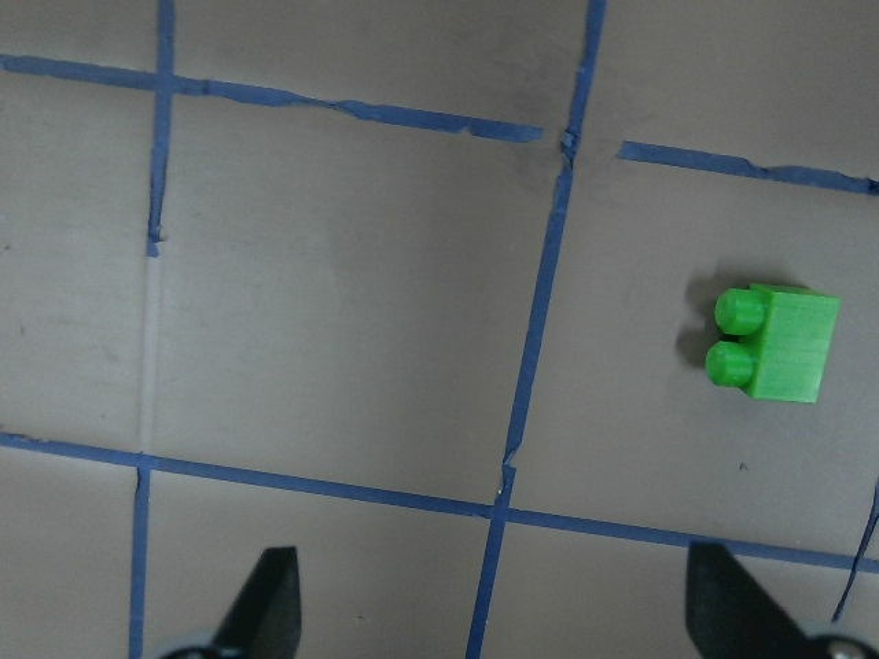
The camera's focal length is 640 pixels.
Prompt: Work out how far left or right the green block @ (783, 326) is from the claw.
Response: Right 17.7 cm

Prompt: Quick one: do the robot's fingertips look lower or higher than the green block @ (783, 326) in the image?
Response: Lower

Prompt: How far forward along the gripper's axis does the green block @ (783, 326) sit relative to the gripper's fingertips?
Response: 20.0 cm

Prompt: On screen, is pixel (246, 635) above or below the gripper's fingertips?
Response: Below

